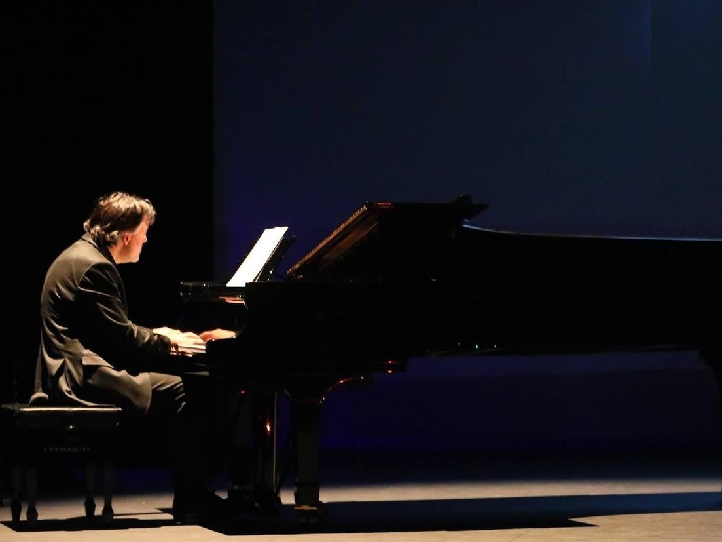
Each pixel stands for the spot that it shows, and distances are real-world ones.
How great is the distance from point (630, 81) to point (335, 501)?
15.4ft

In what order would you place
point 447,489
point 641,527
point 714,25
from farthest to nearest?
point 714,25, point 447,489, point 641,527

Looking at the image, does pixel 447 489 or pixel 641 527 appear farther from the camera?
pixel 447 489

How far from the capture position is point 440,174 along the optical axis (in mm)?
14055

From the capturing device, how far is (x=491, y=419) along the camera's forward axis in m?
14.2

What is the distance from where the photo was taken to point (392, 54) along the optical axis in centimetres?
1421

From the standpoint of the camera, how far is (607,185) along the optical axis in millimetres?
13921

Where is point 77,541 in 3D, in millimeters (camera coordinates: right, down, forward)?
(-913, 869, 7949)

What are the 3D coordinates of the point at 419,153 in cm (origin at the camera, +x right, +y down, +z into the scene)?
(33, -67, 1412)

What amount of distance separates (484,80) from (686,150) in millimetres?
1228

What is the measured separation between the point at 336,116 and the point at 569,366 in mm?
1967

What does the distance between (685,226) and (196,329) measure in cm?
486

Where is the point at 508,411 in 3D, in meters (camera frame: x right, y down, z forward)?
(0.85, 0.81, 14.17)

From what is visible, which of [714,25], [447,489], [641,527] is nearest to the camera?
[641,527]

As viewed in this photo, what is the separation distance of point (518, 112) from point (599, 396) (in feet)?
5.52

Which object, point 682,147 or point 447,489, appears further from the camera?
point 682,147

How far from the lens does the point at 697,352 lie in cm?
1396

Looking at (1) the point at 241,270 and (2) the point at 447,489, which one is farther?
(2) the point at 447,489

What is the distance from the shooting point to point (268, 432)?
8.93 meters

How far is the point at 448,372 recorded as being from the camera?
1421 centimetres

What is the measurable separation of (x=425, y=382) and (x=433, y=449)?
0.39m

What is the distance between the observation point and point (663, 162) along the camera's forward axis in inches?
546

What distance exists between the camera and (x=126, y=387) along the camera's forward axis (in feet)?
27.9
